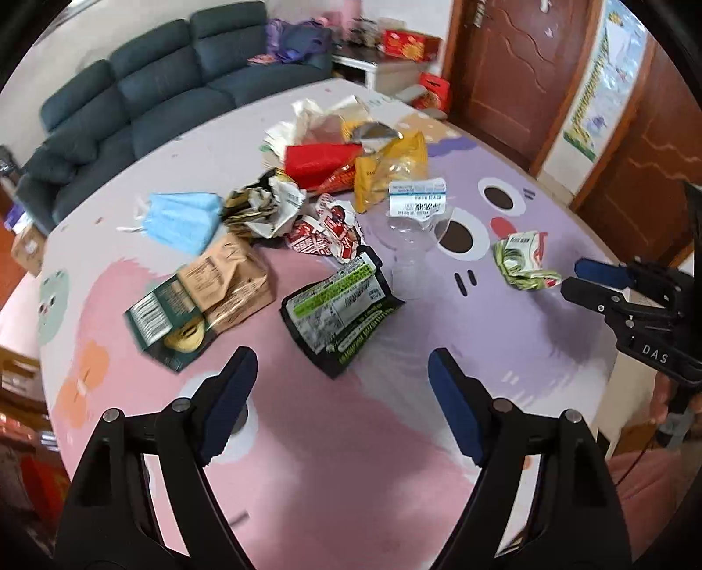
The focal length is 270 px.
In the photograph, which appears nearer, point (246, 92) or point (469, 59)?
point (246, 92)

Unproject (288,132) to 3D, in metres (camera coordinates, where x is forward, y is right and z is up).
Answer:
(0.278, -0.065, 0.168)

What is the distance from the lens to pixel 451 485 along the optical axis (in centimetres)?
13.7

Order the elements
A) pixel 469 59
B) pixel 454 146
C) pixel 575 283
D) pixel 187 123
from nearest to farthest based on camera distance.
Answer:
pixel 575 283 → pixel 454 146 → pixel 187 123 → pixel 469 59

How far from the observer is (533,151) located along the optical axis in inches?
61.72

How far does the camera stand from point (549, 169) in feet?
4.614

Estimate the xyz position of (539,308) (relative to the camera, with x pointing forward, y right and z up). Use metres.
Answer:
(0.206, 0.183, -0.029)

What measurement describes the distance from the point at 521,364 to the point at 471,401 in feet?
0.504

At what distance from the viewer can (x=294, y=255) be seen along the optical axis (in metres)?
0.229

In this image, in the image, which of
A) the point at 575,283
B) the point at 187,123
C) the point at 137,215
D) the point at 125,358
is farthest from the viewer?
the point at 187,123

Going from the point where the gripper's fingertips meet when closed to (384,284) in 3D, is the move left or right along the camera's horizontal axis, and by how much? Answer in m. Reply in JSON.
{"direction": "right", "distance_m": 0.029}

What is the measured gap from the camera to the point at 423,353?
0.616 feet

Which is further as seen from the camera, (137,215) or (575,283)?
(137,215)

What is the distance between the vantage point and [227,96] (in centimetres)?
120.6

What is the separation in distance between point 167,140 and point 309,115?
1.335 m

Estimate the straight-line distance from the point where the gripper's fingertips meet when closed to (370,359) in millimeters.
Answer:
62

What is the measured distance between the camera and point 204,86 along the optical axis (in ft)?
4.552

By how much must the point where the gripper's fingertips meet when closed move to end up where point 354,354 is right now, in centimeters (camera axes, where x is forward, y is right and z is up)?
(5.0, 0.7, -1.8)

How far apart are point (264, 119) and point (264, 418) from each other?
410mm

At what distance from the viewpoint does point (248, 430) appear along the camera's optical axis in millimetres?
157

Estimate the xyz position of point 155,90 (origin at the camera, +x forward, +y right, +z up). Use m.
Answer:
(1.164, -1.275, 1.271)

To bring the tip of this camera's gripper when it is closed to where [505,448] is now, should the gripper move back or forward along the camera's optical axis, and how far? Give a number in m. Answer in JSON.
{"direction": "back", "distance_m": 0.079}

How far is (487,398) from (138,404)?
23.9 centimetres

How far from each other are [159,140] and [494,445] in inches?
62.01

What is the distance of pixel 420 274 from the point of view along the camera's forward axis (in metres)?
0.222

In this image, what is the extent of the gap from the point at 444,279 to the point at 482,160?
0.727 feet

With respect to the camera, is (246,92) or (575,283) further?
(246,92)
